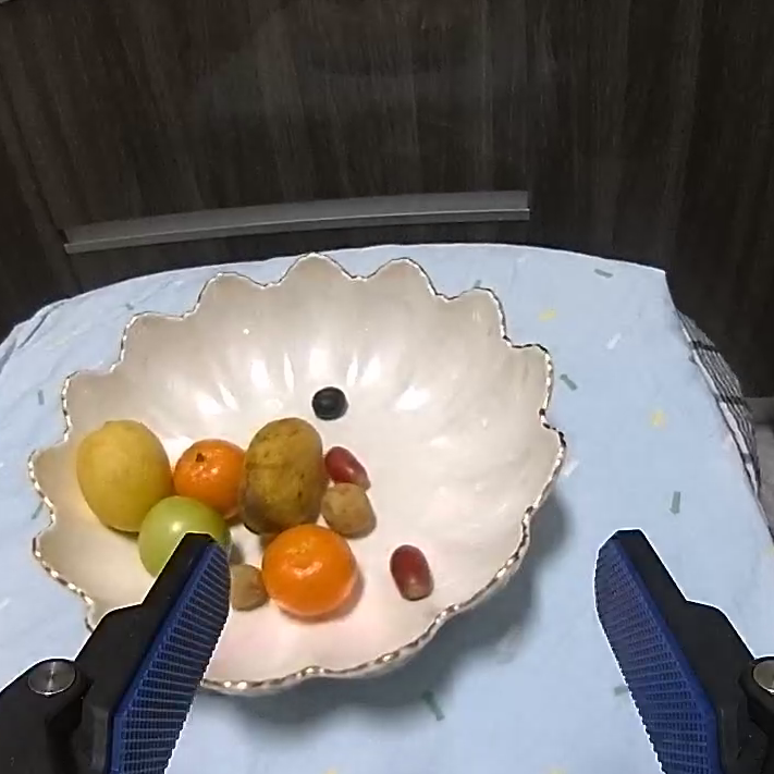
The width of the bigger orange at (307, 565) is 5 centimetres.
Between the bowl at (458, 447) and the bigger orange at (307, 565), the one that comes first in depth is the bigger orange.
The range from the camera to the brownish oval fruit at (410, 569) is 31 centimetres.
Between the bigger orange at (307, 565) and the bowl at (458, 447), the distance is 12 centimetres.
